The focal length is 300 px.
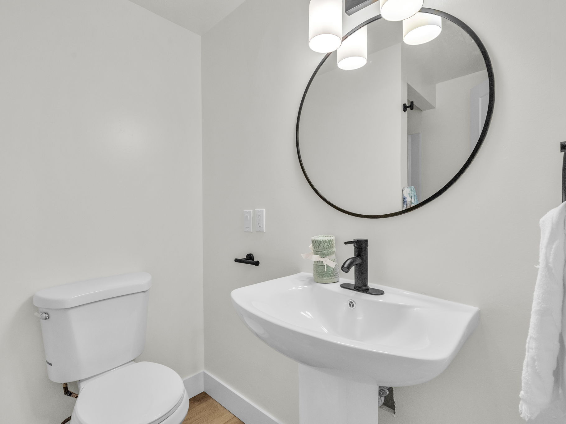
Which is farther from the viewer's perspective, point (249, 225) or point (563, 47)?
point (249, 225)

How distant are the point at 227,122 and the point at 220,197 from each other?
437 mm

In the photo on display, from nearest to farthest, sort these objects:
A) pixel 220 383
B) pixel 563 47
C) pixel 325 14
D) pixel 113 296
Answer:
pixel 563 47 → pixel 325 14 → pixel 113 296 → pixel 220 383

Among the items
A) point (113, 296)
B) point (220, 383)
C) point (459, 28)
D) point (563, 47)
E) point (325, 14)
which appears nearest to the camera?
point (563, 47)

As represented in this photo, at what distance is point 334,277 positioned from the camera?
3.81 ft

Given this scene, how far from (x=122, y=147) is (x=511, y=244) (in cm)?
173

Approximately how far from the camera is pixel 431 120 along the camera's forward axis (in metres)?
1.00

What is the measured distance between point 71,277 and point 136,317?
0.36 metres

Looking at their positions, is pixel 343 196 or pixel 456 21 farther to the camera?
pixel 343 196

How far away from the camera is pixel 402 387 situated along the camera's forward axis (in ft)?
3.45

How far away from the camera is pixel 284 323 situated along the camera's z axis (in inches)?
29.7

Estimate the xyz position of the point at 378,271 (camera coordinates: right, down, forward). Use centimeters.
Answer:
(35, 22, 112)

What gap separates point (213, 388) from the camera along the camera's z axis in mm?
1849

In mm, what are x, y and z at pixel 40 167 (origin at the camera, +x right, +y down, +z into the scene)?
(-1085, -198, 1368)

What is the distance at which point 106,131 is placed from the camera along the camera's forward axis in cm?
157

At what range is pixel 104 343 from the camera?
1374 millimetres

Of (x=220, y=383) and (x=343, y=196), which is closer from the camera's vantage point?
(x=343, y=196)

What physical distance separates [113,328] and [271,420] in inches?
34.9

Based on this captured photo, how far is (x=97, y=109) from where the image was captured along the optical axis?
1.54m

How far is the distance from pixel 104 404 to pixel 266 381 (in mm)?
733

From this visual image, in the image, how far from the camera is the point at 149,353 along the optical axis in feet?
5.60

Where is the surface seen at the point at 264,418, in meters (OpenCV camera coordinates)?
(-0.09, 1.05, 1.54)

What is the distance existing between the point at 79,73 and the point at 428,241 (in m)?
1.72
